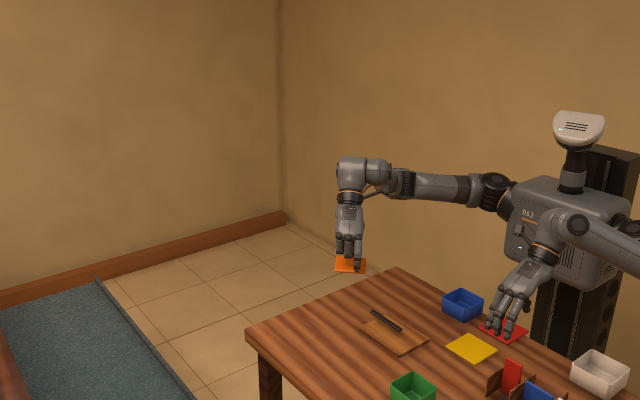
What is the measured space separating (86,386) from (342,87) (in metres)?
2.219

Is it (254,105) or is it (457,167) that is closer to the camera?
(457,167)

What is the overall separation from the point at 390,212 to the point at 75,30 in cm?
200.5

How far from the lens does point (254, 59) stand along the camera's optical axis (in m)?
3.740

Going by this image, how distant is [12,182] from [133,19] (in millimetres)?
1116

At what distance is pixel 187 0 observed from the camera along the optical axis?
3.342 m

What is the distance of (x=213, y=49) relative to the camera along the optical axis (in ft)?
11.609

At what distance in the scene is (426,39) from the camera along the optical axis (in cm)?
280.7

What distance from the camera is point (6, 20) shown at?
2.809m

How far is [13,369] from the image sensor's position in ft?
4.548

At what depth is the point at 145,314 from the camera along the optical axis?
309.4 cm

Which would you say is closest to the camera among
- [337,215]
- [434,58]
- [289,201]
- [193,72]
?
[337,215]

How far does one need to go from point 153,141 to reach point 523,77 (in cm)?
217.9

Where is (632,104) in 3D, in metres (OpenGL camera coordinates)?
(1.166, 0.356, -2.104)

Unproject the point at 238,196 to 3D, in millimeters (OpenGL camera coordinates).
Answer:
(-577, 25, -3992)

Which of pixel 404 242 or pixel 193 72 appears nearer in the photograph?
pixel 404 242

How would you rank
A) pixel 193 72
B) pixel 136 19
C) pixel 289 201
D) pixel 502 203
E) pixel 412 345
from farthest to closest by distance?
pixel 289 201 > pixel 193 72 > pixel 136 19 > pixel 502 203 > pixel 412 345

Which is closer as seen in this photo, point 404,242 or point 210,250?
point 404,242

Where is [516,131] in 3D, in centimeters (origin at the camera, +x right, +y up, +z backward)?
(87.9, 30.6, -252.2)

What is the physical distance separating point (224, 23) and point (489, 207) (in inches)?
95.04

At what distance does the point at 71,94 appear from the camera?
310.1 cm

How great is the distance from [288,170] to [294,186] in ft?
0.412

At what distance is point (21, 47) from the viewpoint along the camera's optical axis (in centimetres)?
288.5
